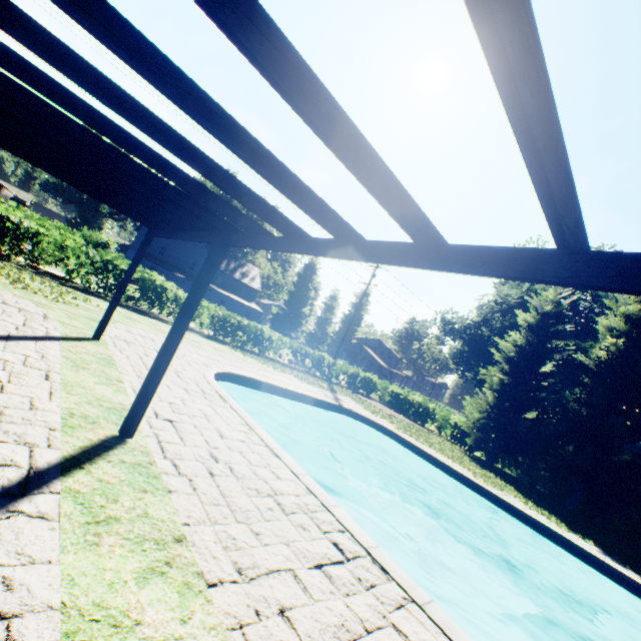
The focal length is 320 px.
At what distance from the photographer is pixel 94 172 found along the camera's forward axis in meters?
4.70

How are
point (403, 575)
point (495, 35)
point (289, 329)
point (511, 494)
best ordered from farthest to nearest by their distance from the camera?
1. point (289, 329)
2. point (511, 494)
3. point (403, 575)
4. point (495, 35)

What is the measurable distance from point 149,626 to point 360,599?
209 cm

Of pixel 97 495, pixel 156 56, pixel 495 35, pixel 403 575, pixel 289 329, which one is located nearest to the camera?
pixel 495 35

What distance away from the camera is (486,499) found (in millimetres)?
11922

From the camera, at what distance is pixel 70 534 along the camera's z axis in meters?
2.53

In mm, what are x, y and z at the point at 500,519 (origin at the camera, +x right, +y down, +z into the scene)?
(6411, 7090, 11430)

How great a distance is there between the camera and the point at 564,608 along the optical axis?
9.62m

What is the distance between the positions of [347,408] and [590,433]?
40.3 ft

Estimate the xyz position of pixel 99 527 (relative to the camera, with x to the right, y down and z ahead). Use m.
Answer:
(-1.87, 1.75, 2.71)

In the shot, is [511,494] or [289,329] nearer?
[511,494]

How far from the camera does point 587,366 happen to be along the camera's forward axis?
17938mm

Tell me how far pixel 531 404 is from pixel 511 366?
8.25 feet

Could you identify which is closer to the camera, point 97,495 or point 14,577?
point 14,577

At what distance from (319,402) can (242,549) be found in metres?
11.7

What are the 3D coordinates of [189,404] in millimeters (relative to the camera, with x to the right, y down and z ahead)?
(-2649, 1695, 6496)

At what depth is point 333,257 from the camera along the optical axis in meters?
2.66

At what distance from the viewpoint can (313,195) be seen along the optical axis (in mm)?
2424

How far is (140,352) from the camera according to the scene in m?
8.62

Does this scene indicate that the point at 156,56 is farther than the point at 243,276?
No

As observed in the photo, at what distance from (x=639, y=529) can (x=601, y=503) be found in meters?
3.71

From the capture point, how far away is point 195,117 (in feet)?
5.99

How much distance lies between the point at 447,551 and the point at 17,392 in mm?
13921
